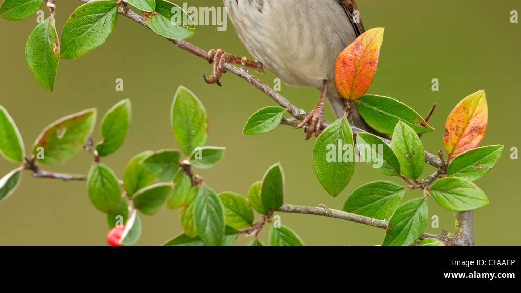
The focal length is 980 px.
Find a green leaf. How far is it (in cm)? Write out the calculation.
Position in the image: (334, 157)
Edges: (331, 194), (339, 118)
Apparent size = sqrt((339 - 331)^2 + (194 - 118)^2) = 76 px
Real size ≈ 2.2 cm
Distance from the camera = focal length * real size / apparent size = 980 * 2.2 / 76 = 28.4 cm
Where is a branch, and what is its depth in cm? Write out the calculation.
Position in the image: (348, 218)
Edges: (282, 205), (447, 236)
Apparent size = sqrt((447 - 282)^2 + (236 - 205)^2) = 168 px
Real size ≈ 4.6 cm
Distance from the camera = focal length * real size / apparent size = 980 * 4.6 / 168 = 26.8 cm
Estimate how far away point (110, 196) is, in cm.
25.2
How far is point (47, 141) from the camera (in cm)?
25.1
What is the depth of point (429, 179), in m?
0.277
